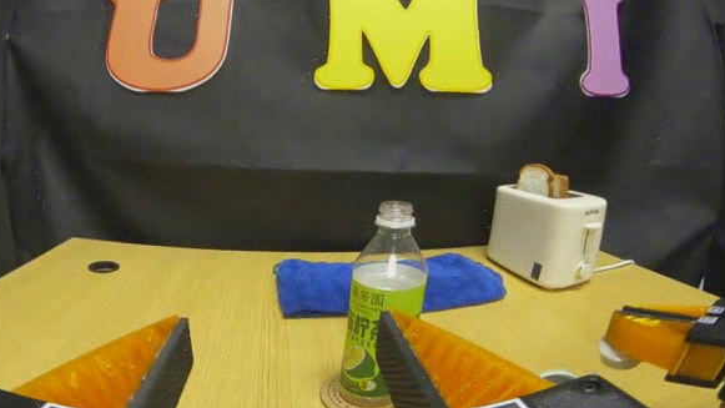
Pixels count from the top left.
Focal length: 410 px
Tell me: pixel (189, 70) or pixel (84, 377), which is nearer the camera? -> Pixel (84, 377) is in front.
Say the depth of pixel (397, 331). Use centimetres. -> 14.4cm.
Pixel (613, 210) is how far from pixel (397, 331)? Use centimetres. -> About 78.7cm, straight-line.
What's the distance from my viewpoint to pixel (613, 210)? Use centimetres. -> About 72.6cm from the camera.
